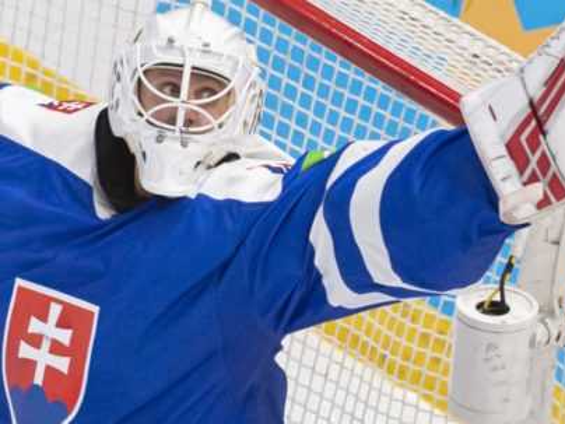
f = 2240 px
Looking at the white double cross emblem at pixel <46, 342>, how wide is it? Roughly is fine. Spell it out.
Answer: eight centimetres
Depth of the white double cross emblem at pixel <46, 342> from the viewer? Roughly is fine. Spell it out.
Answer: three hundred eighty-six centimetres
length the white double cross emblem at pixel <46, 342> please
Roughly is fine. Spell it out.
Answer: fourteen centimetres
